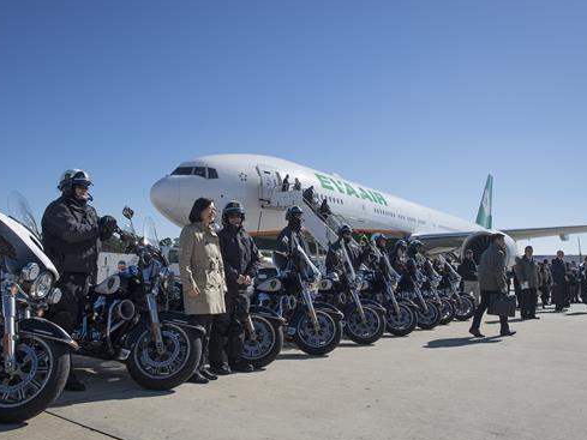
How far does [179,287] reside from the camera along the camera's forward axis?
5.55m

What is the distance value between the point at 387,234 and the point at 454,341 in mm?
14486

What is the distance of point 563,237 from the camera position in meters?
30.3

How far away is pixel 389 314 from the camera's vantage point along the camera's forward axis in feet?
27.7

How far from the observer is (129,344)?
13.8 feet

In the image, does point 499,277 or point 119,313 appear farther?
point 499,277

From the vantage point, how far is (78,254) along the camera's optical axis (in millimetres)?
4543

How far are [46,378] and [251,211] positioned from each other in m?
12.1

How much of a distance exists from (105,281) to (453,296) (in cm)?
846

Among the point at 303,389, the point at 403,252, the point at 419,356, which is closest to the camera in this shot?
the point at 303,389

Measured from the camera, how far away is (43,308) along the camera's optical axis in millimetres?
3588

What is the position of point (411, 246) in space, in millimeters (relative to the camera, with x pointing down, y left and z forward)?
(515, -2286, 10128)

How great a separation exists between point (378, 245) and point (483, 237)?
9.62 metres

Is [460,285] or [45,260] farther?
[460,285]

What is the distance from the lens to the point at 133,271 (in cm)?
477

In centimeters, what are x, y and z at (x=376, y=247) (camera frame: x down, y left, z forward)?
(50, -150, 941)

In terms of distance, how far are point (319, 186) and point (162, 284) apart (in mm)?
13261

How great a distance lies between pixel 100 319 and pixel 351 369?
253 cm

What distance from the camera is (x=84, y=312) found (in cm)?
467

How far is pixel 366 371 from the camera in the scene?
5265 millimetres

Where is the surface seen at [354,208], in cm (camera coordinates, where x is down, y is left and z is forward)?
(-45, -230, 1951)

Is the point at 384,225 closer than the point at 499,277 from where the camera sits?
No

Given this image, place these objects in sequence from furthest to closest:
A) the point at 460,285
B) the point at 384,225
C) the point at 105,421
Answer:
the point at 384,225
the point at 460,285
the point at 105,421
